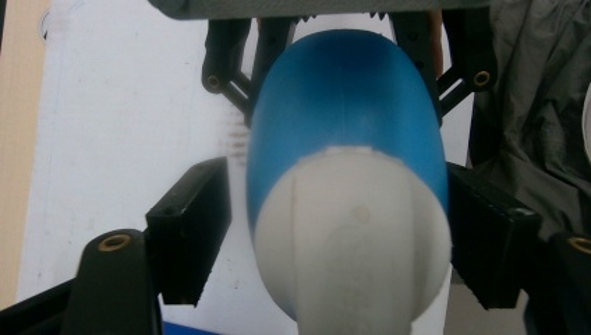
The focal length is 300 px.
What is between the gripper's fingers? A blue and white rounded object
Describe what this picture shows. A rounded blue object with a white front part sits between black gripper fingers above a white surface, with dark grey fabric on the right.
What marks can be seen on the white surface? Faint dark smudges
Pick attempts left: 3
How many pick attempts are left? There are 3 pick attempts left.
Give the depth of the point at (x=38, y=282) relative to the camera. 36.9 cm
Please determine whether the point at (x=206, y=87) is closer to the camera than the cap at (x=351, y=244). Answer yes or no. no
